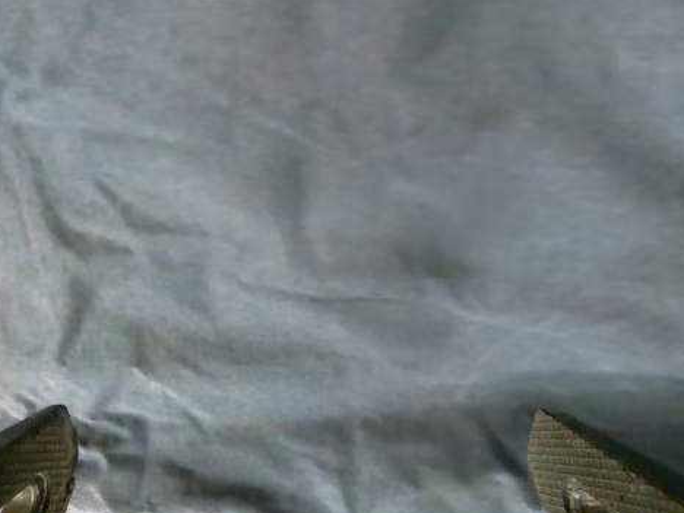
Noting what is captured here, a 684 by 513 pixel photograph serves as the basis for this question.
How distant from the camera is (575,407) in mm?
120

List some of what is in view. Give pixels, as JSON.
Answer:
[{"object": "wrinkled fabric", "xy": [317, 257]}]

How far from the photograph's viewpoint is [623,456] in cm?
7.4

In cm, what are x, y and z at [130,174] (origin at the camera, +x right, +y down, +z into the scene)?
(-5.8, -2.3, 12.7)

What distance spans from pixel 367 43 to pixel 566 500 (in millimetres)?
97

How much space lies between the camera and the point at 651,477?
68mm

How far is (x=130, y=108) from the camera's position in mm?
120

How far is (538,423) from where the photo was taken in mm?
96

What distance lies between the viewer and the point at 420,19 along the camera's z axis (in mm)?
99

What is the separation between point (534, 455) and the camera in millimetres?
98

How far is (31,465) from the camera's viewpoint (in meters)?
0.07

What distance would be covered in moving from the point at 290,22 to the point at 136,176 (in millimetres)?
58

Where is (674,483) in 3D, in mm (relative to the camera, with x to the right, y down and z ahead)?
(45, 31, 67)

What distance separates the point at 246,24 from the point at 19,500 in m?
0.10
